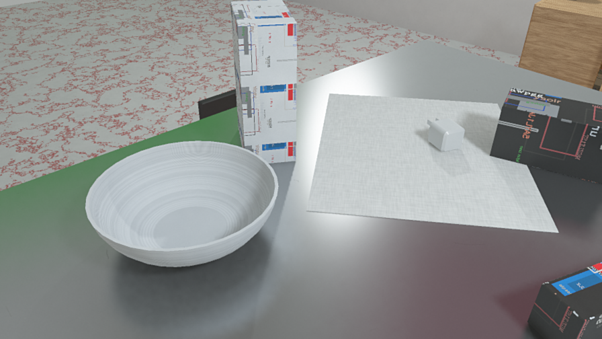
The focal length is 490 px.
As the crow flies, the bowl at (183,202) to the box at (265,77) is 0.159 metres.
From where the picture was taken, the plug at (445,134) is about 0.600 metres away.
Judging by eye, the box at (265,77) is 0.530 metres from the camera.
The bowl at (183,202) is at a depth of 0.515 metres.
Judging by eye, the surface at (318,150) is 0.616 metres from the camera.
The distance from the camera to the surface at (191,208) comes out to 0.509 metres.
Weighing the surface at (213,188) against the surface at (531,59) for camera distance, the nearer is the surface at (213,188).
